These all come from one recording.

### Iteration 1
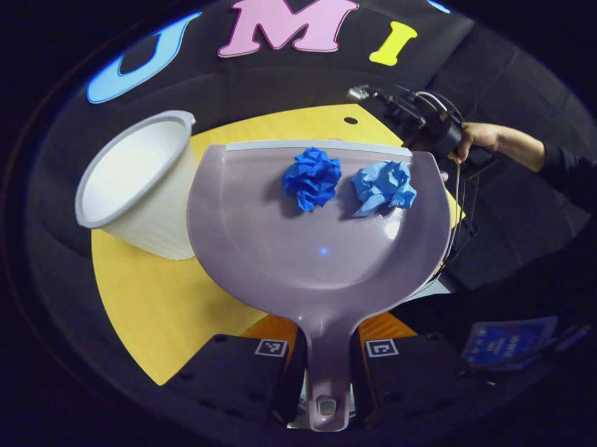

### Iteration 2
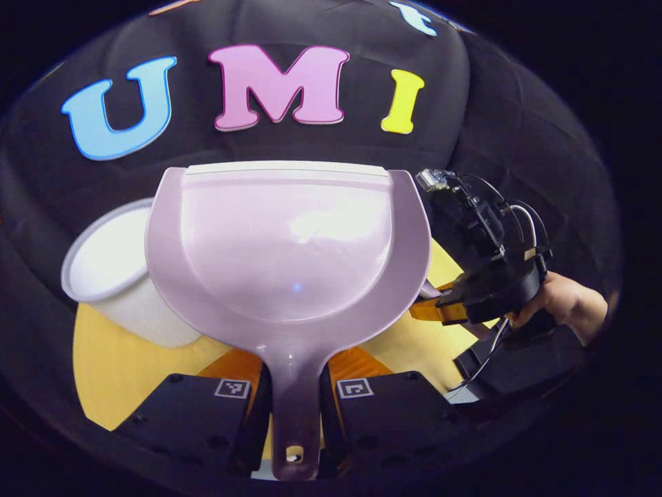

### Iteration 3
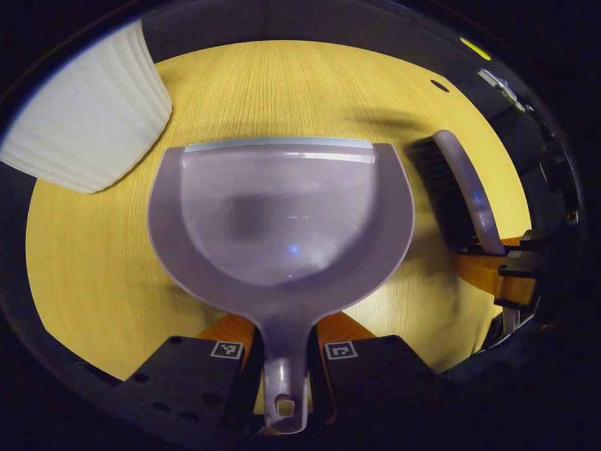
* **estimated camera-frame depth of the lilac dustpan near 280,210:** 16.2 centimetres
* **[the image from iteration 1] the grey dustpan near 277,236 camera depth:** 15.9 centimetres
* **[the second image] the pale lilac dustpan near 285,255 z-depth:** 15.4 centimetres
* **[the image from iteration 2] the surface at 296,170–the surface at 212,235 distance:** 8.5 centimetres
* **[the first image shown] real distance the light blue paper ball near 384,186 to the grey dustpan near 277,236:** 9.9 centimetres
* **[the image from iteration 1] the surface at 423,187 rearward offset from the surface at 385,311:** 4.7 centimetres
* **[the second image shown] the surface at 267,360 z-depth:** 9.9 centimetres
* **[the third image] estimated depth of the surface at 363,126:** 19.7 centimetres
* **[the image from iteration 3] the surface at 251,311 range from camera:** 11.2 centimetres
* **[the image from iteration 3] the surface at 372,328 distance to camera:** 15.6 centimetres
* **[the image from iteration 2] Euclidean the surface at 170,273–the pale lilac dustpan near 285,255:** 8.3 centimetres
